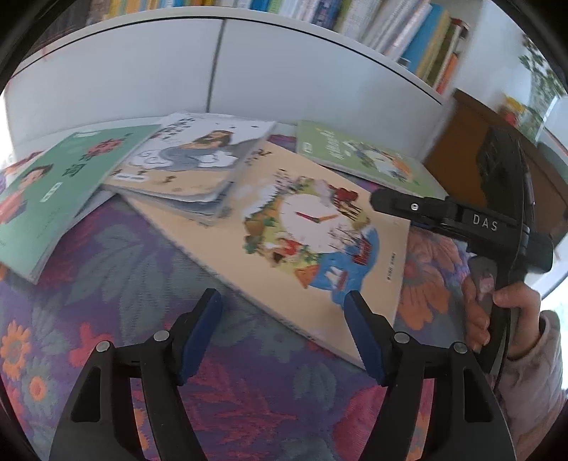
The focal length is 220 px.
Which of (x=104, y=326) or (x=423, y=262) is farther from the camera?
(x=423, y=262)

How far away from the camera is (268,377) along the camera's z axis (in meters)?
0.094

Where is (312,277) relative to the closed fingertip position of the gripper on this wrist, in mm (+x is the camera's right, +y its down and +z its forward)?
(19, -9, 4)

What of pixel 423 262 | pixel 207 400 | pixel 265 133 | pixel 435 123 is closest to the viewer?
pixel 207 400

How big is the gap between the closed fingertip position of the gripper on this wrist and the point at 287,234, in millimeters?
42

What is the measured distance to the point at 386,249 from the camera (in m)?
0.170

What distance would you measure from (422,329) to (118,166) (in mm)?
284

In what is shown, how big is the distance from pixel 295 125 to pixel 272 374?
1.226 feet

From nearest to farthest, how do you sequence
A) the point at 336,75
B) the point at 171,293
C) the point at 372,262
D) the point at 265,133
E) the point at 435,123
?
the point at 171,293 → the point at 372,262 → the point at 265,133 → the point at 336,75 → the point at 435,123

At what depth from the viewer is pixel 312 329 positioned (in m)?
0.113

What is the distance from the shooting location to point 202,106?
0.943 ft

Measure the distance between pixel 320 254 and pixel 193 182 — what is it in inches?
3.97

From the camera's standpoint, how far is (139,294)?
10.2 cm

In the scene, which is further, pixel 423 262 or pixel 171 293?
pixel 423 262

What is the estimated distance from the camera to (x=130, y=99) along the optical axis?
9.14 inches

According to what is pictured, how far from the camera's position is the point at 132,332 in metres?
0.087

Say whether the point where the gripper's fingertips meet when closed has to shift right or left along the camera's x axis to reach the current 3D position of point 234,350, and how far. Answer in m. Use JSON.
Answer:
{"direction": "left", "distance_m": 0.024}

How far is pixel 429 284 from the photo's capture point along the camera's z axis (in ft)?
0.545

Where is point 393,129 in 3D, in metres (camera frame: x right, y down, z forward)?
(0.241, -0.231, 0.389)

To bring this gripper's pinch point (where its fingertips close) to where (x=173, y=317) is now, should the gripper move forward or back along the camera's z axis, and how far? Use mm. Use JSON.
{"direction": "back", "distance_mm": 30}

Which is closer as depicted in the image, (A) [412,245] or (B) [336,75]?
(A) [412,245]

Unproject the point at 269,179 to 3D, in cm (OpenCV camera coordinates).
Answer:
(-1.1, -5.0, 18.8)

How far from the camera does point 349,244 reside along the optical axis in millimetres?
161

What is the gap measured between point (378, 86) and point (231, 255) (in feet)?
1.312

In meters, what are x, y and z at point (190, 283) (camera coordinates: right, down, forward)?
(-0.053, 0.027, 0.117)

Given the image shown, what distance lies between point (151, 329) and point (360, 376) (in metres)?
0.120

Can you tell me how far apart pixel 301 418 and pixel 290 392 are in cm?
1.7
